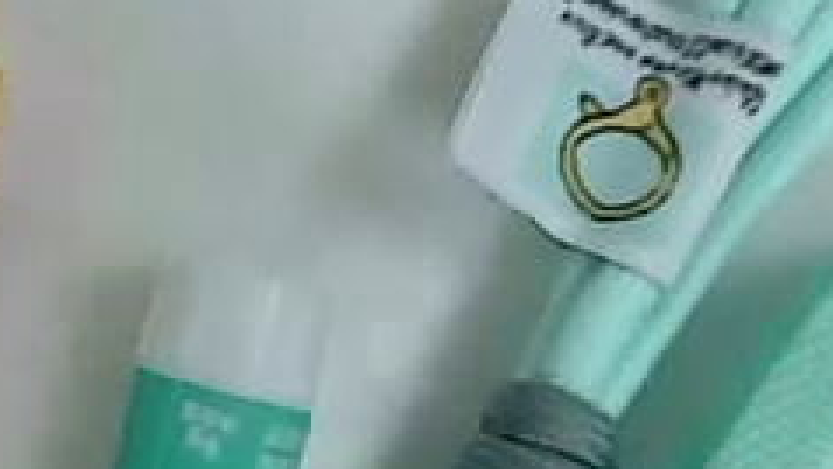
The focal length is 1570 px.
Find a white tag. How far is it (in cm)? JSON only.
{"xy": [610, 120], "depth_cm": 18.7}
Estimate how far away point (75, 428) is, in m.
0.211
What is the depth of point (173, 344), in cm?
18.4
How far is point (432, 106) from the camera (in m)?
0.205
